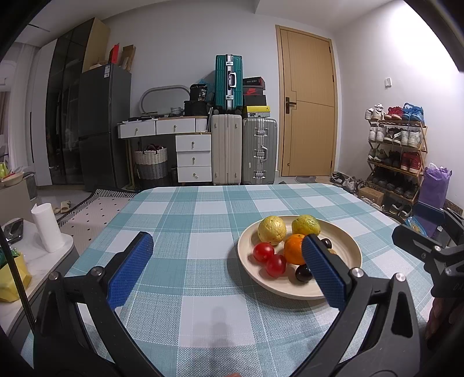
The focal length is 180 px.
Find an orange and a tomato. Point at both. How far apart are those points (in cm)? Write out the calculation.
Orange: pixel (292, 248), depth ≈ 21.0 cm
Tomato: pixel (263, 250), depth ≈ 23.0 cm
Offset in the image plane ≈ 3.6 cm
Depth offset = 23.0 - 21.0 = 2.0 cm
Straight-line distance = √(offset in the image plane² + depth offset²) = √(3.6² + 2.0²) = 4.1 cm
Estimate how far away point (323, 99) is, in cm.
216.9
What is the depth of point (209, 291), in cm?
19.1
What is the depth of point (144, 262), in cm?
8.9
